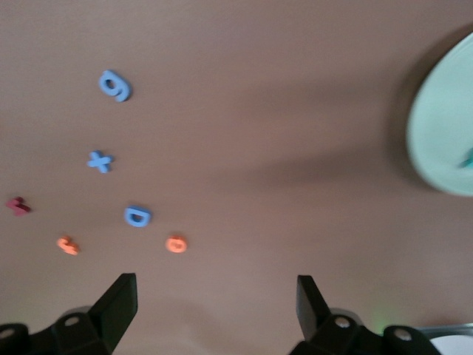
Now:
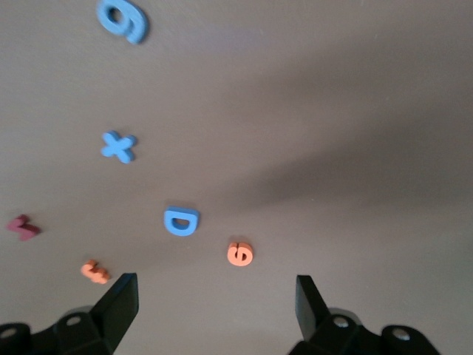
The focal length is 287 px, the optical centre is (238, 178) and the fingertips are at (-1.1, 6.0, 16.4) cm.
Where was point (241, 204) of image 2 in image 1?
[184, 209]
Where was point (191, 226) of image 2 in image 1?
[144, 221]
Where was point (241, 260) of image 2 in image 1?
[177, 248]
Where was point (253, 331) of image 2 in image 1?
[182, 301]
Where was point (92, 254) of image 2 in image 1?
[68, 231]
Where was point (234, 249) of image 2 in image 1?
[173, 240]
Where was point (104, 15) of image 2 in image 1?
[102, 84]
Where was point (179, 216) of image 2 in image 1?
[136, 212]
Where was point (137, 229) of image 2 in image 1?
[105, 218]
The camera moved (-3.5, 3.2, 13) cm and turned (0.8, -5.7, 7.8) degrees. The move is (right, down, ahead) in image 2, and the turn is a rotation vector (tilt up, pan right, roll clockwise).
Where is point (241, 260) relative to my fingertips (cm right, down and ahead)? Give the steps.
In image 1: (177, 248)
Lens distortion: small
Corrected for the turn = (177, 248) rotated by (-0.8, 5.7, -7.8) degrees = (216, 257)
Shift in x = 216 − 241 = -25 px
Pixels from centre = 216 − 238 = -22 px
Depth = (focal length × move right − pixels from centre × move ahead) ÷ shift = (287 × (-3.5) − (-22) × 13) ÷ (-25) = (-1004.5 − (-286)) ÷ (-25) = -718.5 ÷ (-25) = 28.7 cm
Right of the camera = (x − centre x) × depth ÷ focal length = (241 − 238) × 28.7 ÷ 287 = 0.3 cm
Down from the camera = (y − centre y) × depth ÷ focal length = (260 − 178) × 28.7 ÷ 287 = 8.2 cm
From the fingertips = (right, down, depth) − fingertips = (0.3, 8.2, 28.7) − (-1.1, 6.0, 16.4) = (1.4, 2.2, 12.3) cm
Between the fingers? no
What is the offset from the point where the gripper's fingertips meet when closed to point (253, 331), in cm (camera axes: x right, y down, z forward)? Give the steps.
In image 1: (182, 301)
Lens distortion: small
Corrected for the turn = (182, 301) rotated by (-0.8, 5.7, -7.8) degrees = (228, 309)
Shift in x = 228 − 253 = -25 px
Pixels from centre = 228 − 238 = -10 px
Depth = (focal length × move right − pixels from centre × move ahead) ÷ shift = (287 × (-3.5) − (-10) × 13) ÷ (-25) = (-1004.5 − (-130)) ÷ (-25) = -874.5 ÷ (-25) = 35.0 cm
Right of the camera ≈ 1.9 cm
Down from the camera ≈ 18.8 cm
From the fingertips = (right, down, depth) − fingertips = (1.9, 18.8, 35.0) − (-1.1, 6.0, 16.4) = (3.0, 12.8, 18.6) cm
Between the fingers? no
